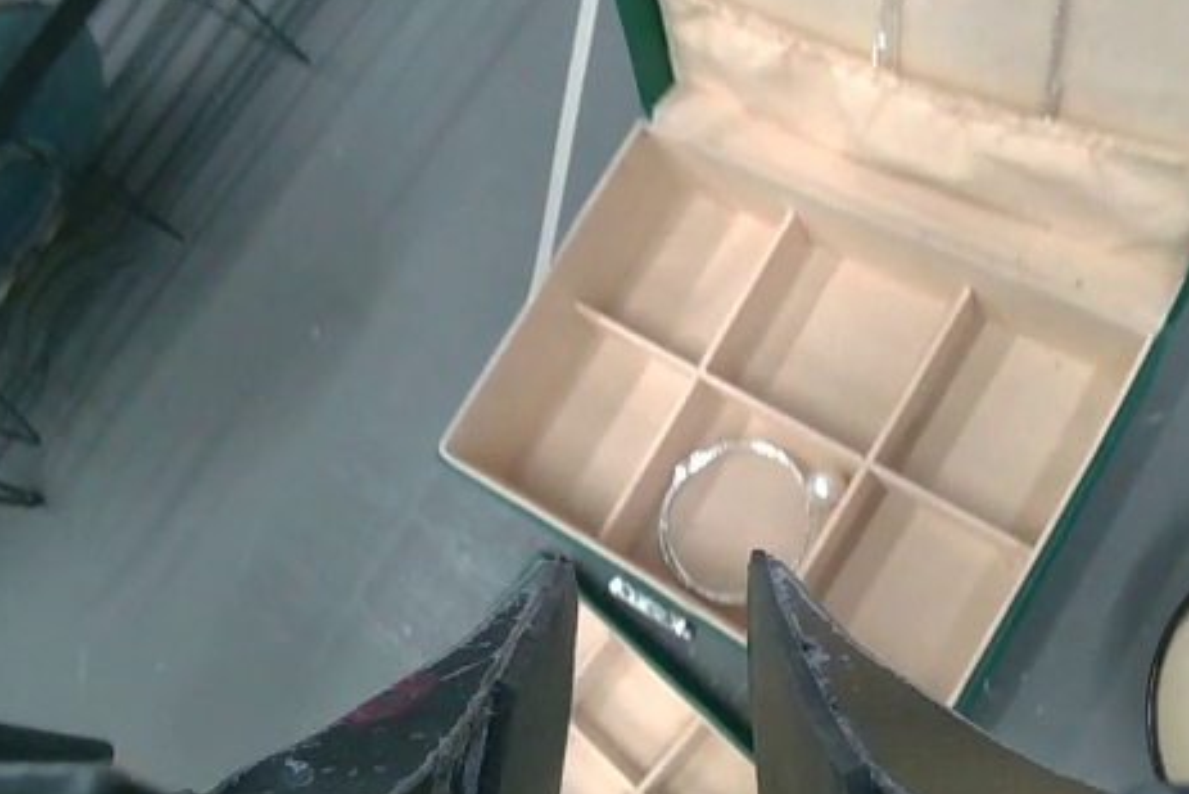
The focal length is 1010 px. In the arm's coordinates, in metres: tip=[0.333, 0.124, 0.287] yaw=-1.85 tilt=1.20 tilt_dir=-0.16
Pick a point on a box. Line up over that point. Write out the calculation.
Box: at (900, 237)
Spot straight below the gripper: (861, 697)
Error right in the picture ≈ 0.029 m
Error up in the picture ≈ 0.167 m
Picture right, in the arm's axes = (cos(yaw), sin(yaw)) = (cos(-1.85), sin(-1.85)) = (-0.276, -0.961)
Picture up, in the arm's axes = (-sin(yaw), cos(yaw)) = (0.961, -0.276)
Move = error right × picture right + error up × picture up = 0.029 × (-0.276, -0.961) + 0.167 × (0.961, -0.276) = (0.152, -0.074) m
Target = tip + move = (0.333, 0.124) + (0.152, -0.074) = (0.485, 0.050) m
Distance to move = √(0.152² + (-0.074)²) = 0.169 m
Lined up to begin with (within 0.02 m)? 0.169 ≥ 0.02, so no
